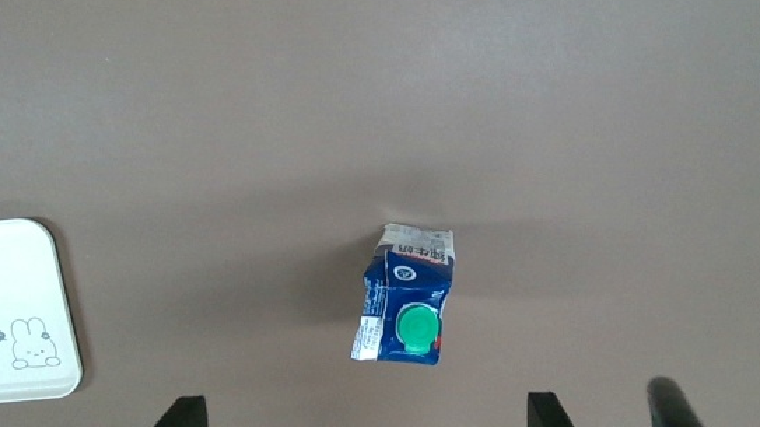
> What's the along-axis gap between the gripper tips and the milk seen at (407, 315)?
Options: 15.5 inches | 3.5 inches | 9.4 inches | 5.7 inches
9.4 inches
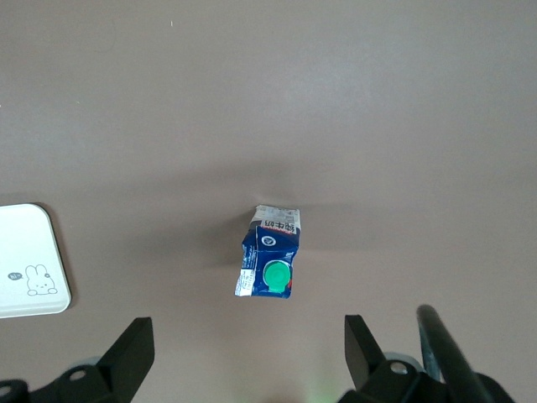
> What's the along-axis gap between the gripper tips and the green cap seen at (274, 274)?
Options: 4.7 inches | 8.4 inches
8.4 inches
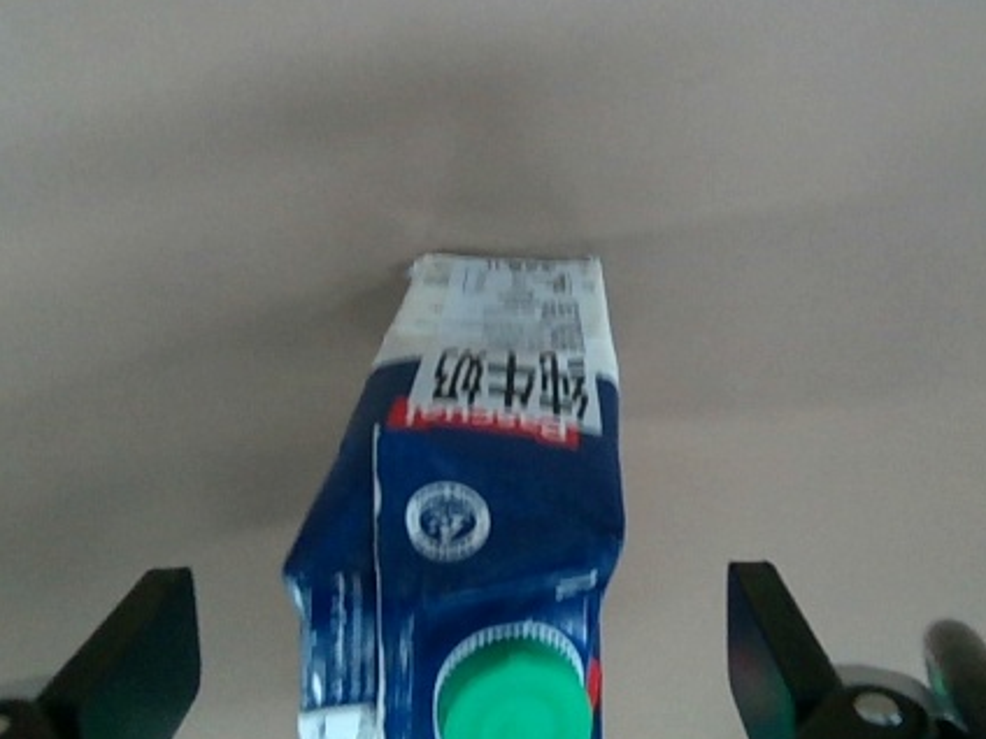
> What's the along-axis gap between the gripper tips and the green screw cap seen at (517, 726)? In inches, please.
0.3 inches
